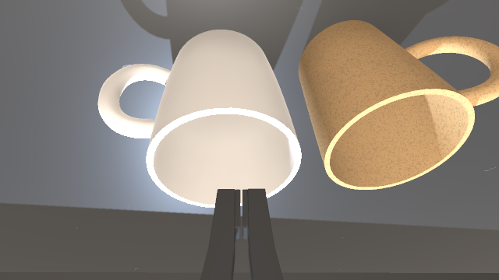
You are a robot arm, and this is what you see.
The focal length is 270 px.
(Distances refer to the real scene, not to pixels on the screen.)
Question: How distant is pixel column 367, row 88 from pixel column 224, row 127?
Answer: 4.5 inches.

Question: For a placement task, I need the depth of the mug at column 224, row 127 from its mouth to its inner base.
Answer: 3.4 inches.

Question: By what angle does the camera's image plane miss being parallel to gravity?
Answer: 45°.

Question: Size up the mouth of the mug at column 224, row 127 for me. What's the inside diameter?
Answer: 2.8 inches.

